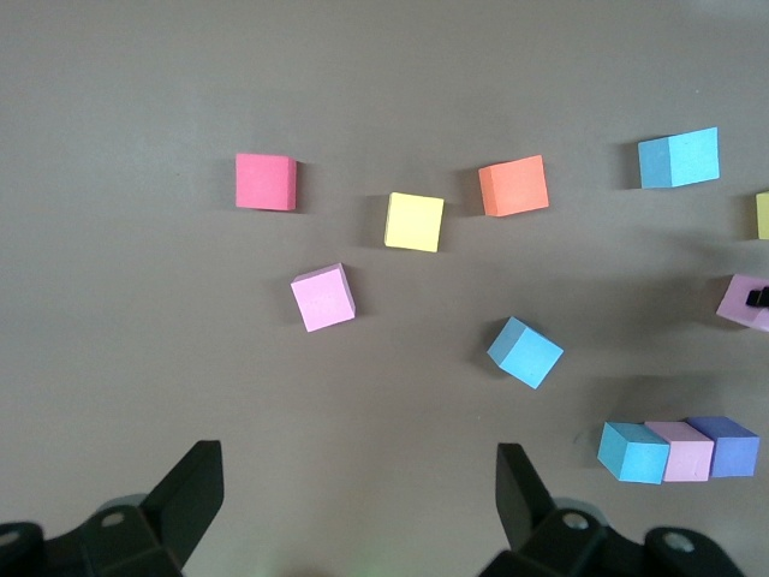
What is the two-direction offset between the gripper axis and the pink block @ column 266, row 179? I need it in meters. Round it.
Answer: left 0.13 m, up 0.16 m
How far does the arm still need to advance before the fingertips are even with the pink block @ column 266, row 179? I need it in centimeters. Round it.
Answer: 38 cm
